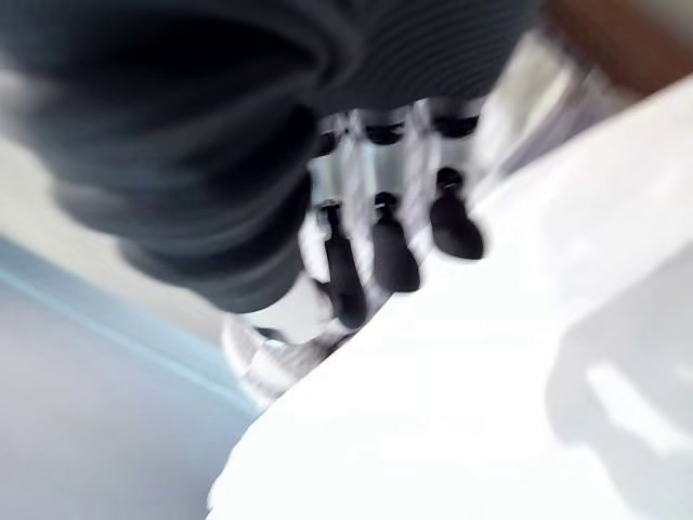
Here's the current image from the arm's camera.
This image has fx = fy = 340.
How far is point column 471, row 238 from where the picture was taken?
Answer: Roughly 11.5 centimetres.
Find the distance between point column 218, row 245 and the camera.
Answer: Roughly 7.6 centimetres.
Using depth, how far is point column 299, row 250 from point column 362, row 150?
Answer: Roughly 4.6 centimetres.
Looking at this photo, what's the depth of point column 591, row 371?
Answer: Roughly 15.5 centimetres.
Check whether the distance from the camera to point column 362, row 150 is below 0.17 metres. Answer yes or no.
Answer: Yes.
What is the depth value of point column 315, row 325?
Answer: Roughly 12.1 centimetres.
